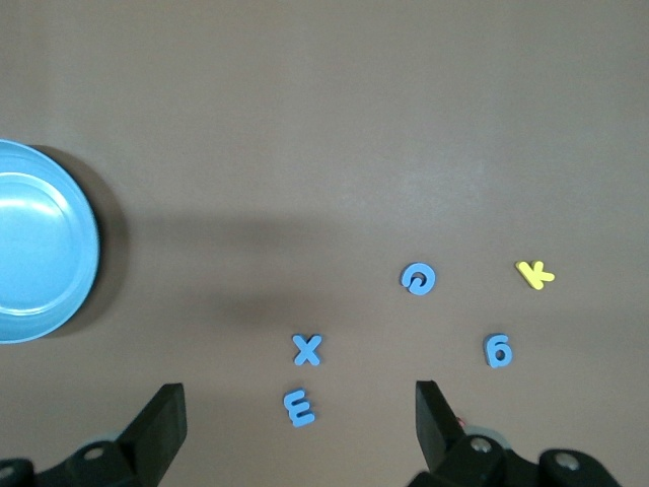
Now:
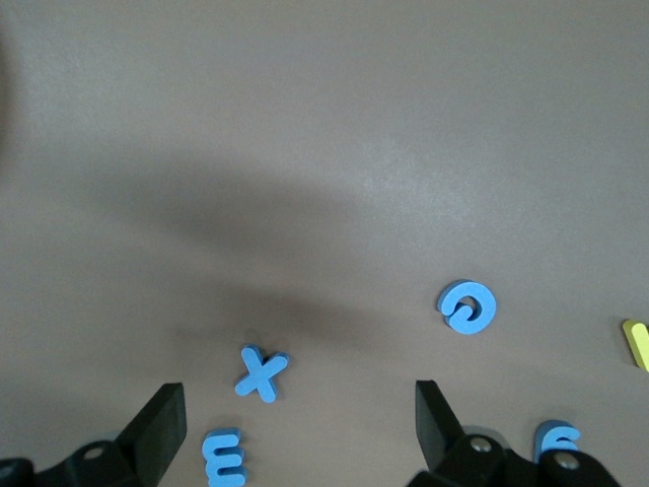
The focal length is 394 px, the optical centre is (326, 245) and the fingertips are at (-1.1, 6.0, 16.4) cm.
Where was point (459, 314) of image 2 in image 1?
[414, 283]
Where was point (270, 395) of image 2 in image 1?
[316, 361]
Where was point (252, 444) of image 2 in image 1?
[313, 395]
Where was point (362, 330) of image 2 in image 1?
[360, 308]
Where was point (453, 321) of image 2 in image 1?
[412, 289]
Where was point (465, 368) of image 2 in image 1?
[428, 316]
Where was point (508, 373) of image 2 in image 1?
[454, 312]
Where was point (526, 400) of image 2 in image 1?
[470, 325]
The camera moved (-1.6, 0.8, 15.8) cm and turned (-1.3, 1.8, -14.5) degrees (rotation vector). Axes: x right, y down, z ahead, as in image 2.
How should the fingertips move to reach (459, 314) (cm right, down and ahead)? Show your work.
In image 1: (414, 283)
Lens distortion: small
With the camera's turn undone = (414, 283) rotated by (1.3, -1.8, 14.5) degrees = (390, 293)
Disparity in x = 390 - 459 = -69 px
Pixels from centre = 390 - 326 = 64 px
Depth = (focal length * move right - pixels from centre * move ahead) / disparity = (394 * (-1.6) - 64 * 15.8) / (-69) = (-630.4 - 1011.2) / (-69) = -1641.6 / (-69) = 23.8 cm
Right of the camera = (x - centre x) * depth / focal length = (459 - 326) * 23.8 / 394 = 8.0 cm
Down from the camera = (y - centre y) * depth / focal length = (314 - 245) * 23.8 / 394 = 4.2 cm
From the fingertips = (right, down, depth) - fingertips = (8.0, 4.2, 23.8) - (-1.1, 6.0, 16.4) = (9.1, -1.8, 7.4) cm
Between the fingers? no
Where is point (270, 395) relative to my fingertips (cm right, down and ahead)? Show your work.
In image 1: (316, 361)
Lens distortion: small
With the camera's turn undone = (316, 361) rotated by (1.3, -1.8, 14.5) degrees = (276, 344)
Disparity in y = 344 - 395 = -51 px
Pixels from centre = 344 - 245 = 99 px
Depth = (focal length * move down - pixels from centre * move ahead) / disparity = (394 * 0.8 - 99 * 15.8) / (-51) = (315.2 - 1564.2) / (-51) = -1249 / (-51) = 24.5 cm
Right of the camera = (x - centre x) * depth / focal length = (270 - 326) * 24.5 / 394 = -3.5 cm
Down from the camera = (y - centre y) * depth / focal length = (395 - 245) * 24.5 / 394 = 9.3 cm
From the fingertips = (right, down, depth) - fingertips = (-3.5, 9.3, 24.5) - (-1.1, 6.0, 16.4) = (-2.4, 3.3, 8.1) cm
Between the fingers? no
